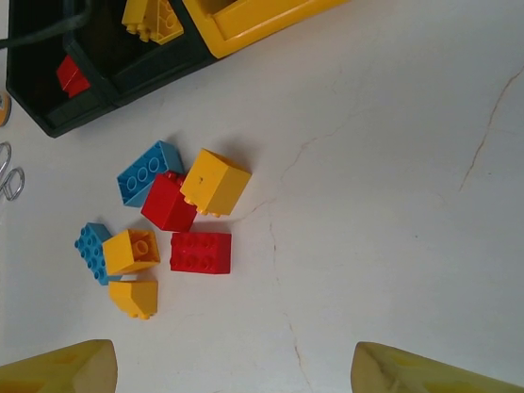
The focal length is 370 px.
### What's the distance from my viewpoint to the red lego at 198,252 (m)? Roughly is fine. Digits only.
0.29

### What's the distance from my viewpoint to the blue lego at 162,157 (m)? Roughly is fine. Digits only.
0.33

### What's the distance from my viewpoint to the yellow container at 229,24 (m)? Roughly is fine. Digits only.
0.26

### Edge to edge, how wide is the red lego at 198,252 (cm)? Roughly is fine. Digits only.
3

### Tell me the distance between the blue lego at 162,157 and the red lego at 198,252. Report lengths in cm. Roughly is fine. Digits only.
10

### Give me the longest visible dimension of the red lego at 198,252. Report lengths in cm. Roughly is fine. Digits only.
5

